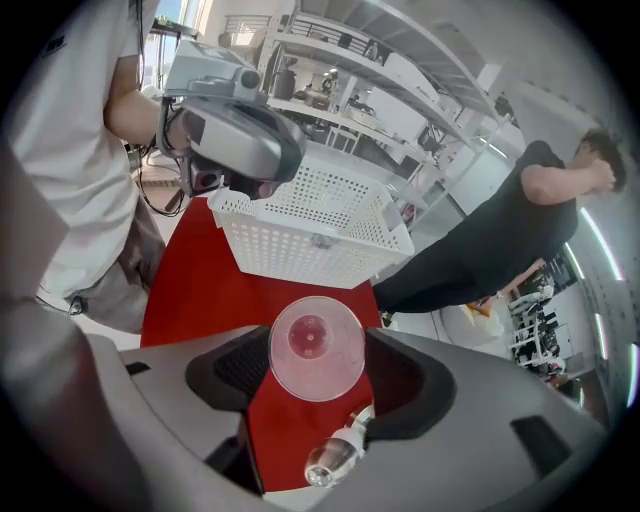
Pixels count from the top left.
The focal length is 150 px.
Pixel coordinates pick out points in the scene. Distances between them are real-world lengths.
How far would I have to move to get from point (415, 155) to point (367, 171) in a straight line?
506 mm
Say which is nearer to the lens: point (384, 128) or point (338, 262).
point (338, 262)
camera to point (419, 203) distance pls
1511 mm
If I drew a straight line from point (419, 203) to point (290, 157), how long would it be?
1942 mm
How long would a straight line from point (405, 124) to point (338, 262) be?
4965 mm
hey which is further back, point (405, 124) or point (290, 157)
point (405, 124)
How much farther off is point (367, 171) than point (415, 155)?
366 mm
